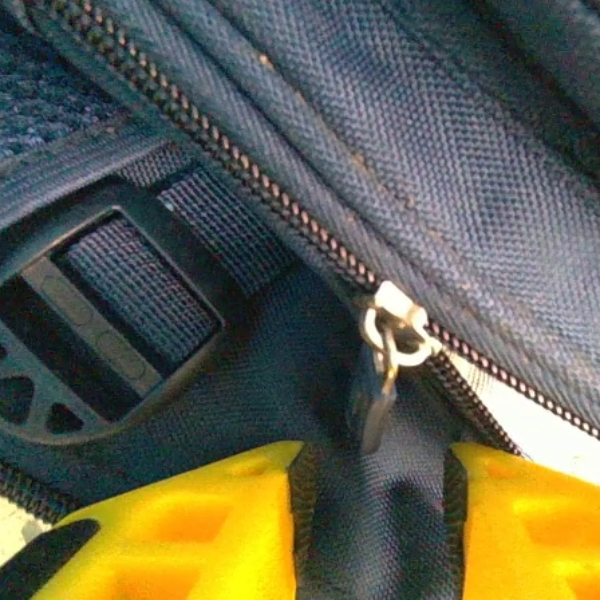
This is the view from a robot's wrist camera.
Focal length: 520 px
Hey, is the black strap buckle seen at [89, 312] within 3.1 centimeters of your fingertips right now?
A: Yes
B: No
B
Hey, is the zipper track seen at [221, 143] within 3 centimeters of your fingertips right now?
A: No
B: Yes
A
